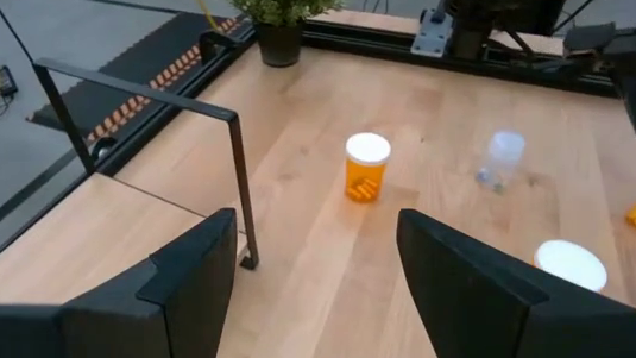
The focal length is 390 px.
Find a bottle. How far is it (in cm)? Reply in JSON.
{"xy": [508, 142], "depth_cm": 39.9}
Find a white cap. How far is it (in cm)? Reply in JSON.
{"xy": [564, 258], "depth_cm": 29.0}
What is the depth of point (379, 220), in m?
0.406
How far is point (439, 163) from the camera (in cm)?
46.5
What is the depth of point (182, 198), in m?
0.444
